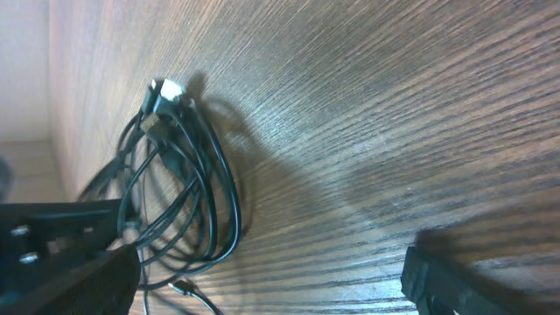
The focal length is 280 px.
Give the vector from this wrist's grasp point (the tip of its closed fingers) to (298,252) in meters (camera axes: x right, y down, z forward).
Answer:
(0.011, 0.012, 0.043)

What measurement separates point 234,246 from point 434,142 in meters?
0.129

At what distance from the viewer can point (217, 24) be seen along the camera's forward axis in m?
0.155

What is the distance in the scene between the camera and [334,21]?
104 millimetres

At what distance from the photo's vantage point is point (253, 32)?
13.6cm

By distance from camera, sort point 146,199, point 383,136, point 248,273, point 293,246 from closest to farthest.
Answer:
point 383,136
point 293,246
point 248,273
point 146,199

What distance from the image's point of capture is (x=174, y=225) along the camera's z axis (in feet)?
0.779

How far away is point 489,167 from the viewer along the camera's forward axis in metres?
0.077

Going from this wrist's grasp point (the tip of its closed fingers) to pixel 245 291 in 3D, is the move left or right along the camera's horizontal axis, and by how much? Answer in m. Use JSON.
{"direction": "left", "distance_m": 0.020}

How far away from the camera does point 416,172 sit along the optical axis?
0.092 metres

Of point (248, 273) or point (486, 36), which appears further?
point (248, 273)

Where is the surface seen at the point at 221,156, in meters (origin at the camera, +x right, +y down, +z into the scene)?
(-0.033, 0.000, 0.168)

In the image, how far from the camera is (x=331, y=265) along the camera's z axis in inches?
4.90

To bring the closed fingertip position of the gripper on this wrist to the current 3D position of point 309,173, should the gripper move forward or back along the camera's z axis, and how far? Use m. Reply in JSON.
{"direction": "forward", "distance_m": 0.030}

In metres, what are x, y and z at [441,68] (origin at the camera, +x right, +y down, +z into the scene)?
(0.048, -0.026, 0.082)

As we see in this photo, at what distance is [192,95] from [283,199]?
98mm

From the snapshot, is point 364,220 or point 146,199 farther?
point 146,199

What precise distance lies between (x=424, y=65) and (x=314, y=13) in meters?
0.048

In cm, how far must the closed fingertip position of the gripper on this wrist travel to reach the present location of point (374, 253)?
4.0

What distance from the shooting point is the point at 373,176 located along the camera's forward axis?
0.103m

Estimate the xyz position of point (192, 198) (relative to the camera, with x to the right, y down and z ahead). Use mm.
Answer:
(-61, 30, 205)

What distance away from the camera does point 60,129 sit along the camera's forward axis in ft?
2.094

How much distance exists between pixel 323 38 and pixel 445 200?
0.235 ft

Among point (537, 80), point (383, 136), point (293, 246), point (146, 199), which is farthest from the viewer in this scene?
point (146, 199)

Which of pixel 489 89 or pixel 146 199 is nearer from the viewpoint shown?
pixel 489 89

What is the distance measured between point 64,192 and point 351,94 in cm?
91.4
